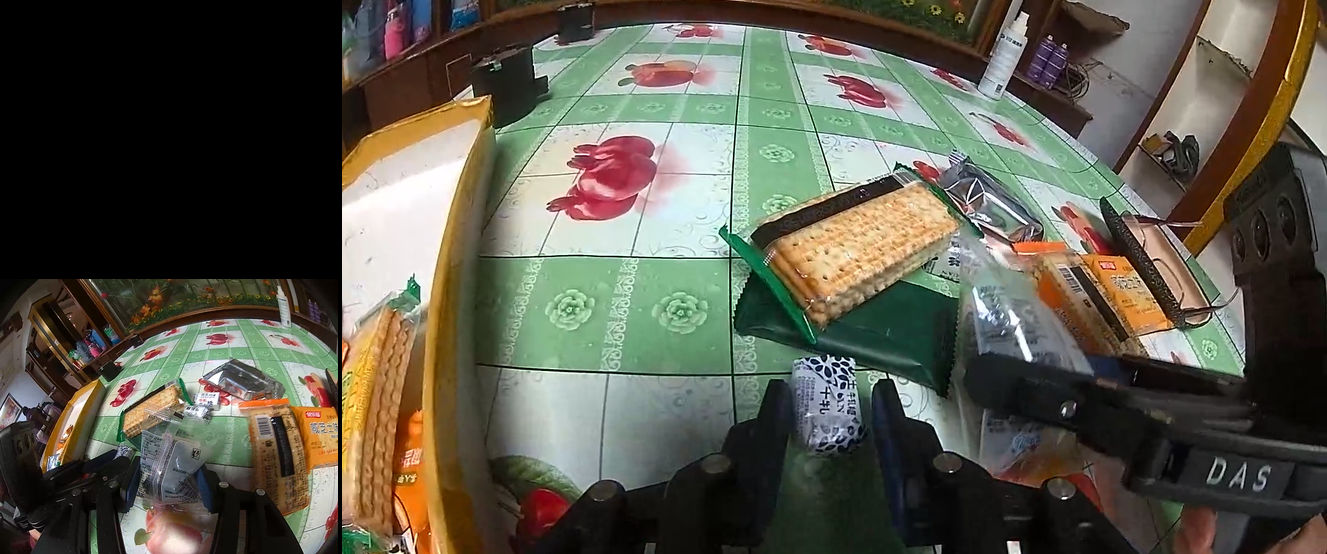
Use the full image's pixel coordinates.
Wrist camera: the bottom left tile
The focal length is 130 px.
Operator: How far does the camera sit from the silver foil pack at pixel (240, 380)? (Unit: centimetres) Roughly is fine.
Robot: ~13 centimetres
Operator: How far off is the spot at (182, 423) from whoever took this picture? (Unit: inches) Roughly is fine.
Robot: ~4 inches
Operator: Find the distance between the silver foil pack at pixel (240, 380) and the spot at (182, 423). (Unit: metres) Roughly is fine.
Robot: ~0.09 metres
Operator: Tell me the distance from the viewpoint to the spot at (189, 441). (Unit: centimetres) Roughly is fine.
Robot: ~10 centimetres
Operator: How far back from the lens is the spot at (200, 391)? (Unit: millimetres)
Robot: ~185 millimetres
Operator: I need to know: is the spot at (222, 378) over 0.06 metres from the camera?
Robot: Yes
